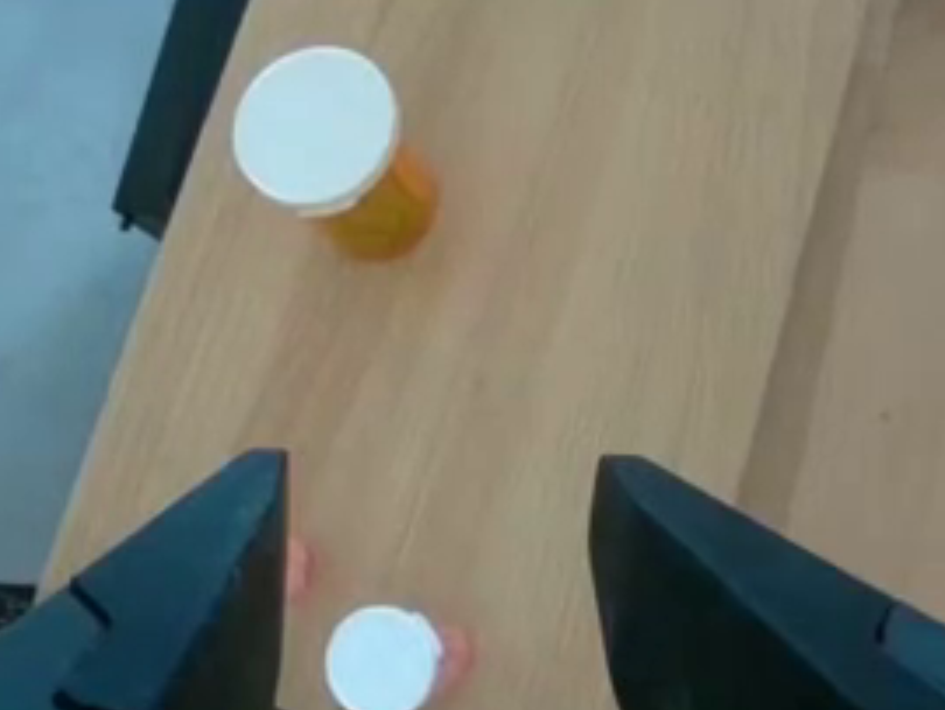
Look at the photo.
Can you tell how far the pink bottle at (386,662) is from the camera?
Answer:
273 millimetres
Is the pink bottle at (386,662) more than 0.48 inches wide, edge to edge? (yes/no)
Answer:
yes
